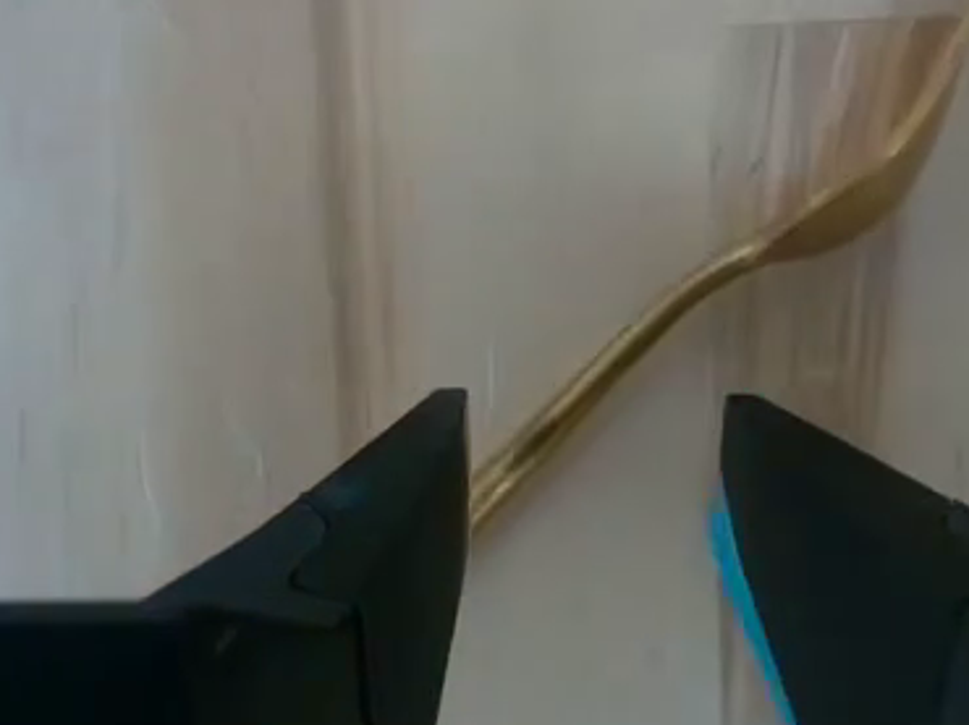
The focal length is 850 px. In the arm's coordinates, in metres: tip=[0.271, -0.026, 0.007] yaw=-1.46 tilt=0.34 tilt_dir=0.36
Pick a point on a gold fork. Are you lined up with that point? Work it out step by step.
Gold fork: pixel (776, 252)
Where the gripper would land: (599, 406)
Offset right in the image ~ 0.026 m
Offset up in the image ~ 0.022 m
Image right, in the arm's axes = (cos(yaw), sin(yaw)) = (cos(-1.46), sin(-1.46)) = (0.111, -0.994)
Image up, in the arm's axes = (-sin(yaw), cos(yaw)) = (0.994, 0.111)
Move = offset right * image right + offset up * image up = 0.026 * (0.111, -0.994) + 0.022 * (0.994, 0.111) = (0.025, -0.023) m
Target = tip + move = (0.271, -0.026) + (0.025, -0.023) = (0.296, -0.049) m
Distance to move = sqrt(0.025**2 + (-0.023)**2) = 0.034 m
Lined up (within 0.02 m)? 0.034 >= 0.02, so no
